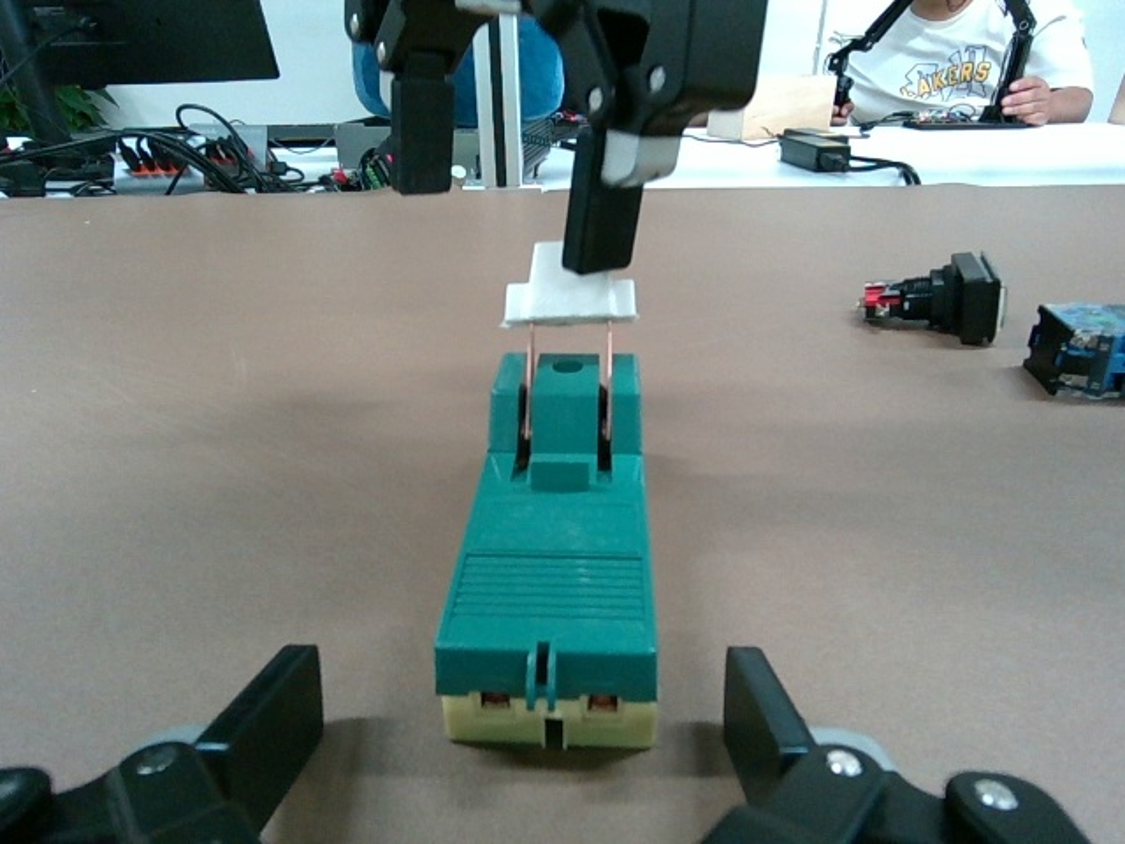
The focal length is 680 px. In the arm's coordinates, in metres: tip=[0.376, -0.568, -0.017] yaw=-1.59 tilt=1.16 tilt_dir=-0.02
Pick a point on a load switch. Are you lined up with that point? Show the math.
Load switch: pixel (549, 582)
Spot straight below the gripper: (525, 687)
Offset right in the picture: about 0.007 m
Offset up in the picture: about -0.005 m, ignoring height (the point only appears above the landing spot because of the viewpoint)
Picture right, in the arm's axes = (cos(yaw), sin(yaw)) = (cos(-1.59), sin(-1.59)) = (-0.019, -1.000)
Picture up, in the arm's axes = (-sin(yaw), cos(yaw)) = (1.000, -0.019)
Move = offset right * picture right + offset up * picture up = 0.007 * (-0.019, -1.000) + (-0.005) * (1.000, -0.019) = (-0.005, -0.007) m
Target = tip + move = (0.376, -0.568) + (-0.005, -0.007) = (0.371, -0.575) m
Distance to move = sqrt((-0.005)^2 + (-0.007)^2) = 0.009 m
Lined up (within 0.02 m)? 0.009 < 0.02, so yes
